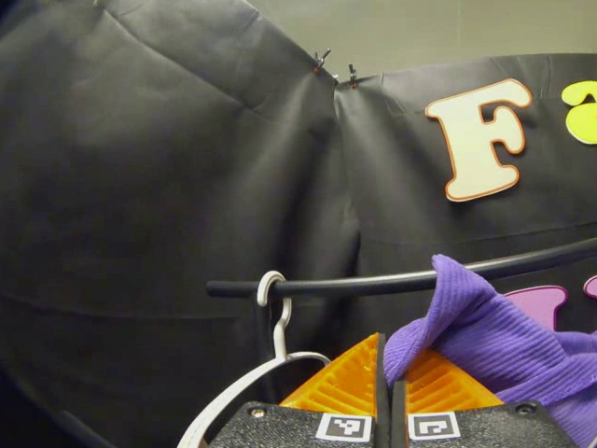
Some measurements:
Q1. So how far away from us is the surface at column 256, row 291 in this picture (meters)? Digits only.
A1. 0.23

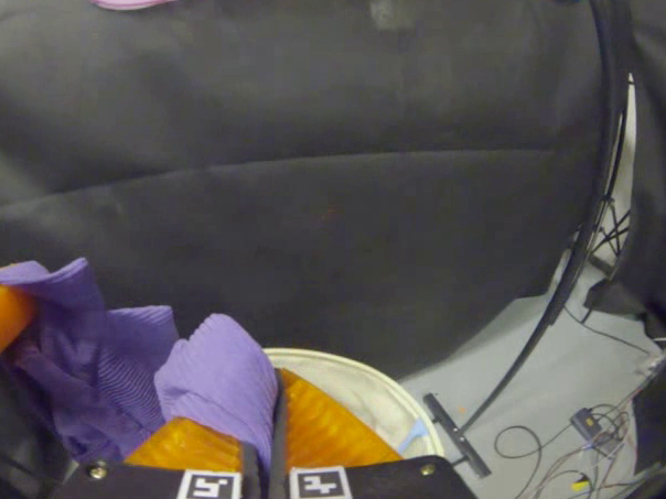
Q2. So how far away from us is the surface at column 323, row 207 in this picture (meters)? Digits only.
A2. 0.52

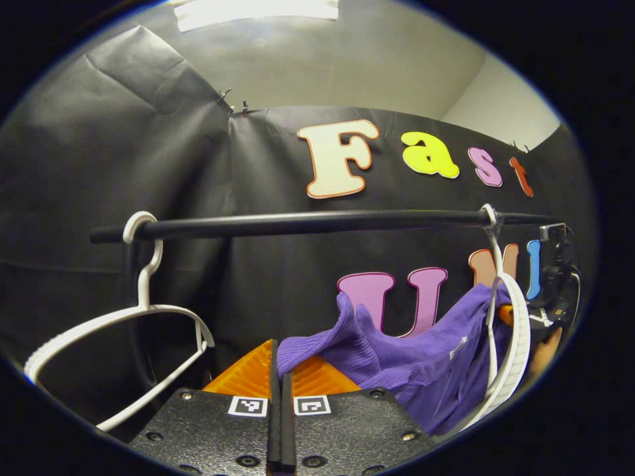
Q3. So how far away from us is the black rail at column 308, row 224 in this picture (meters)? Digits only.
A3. 0.14

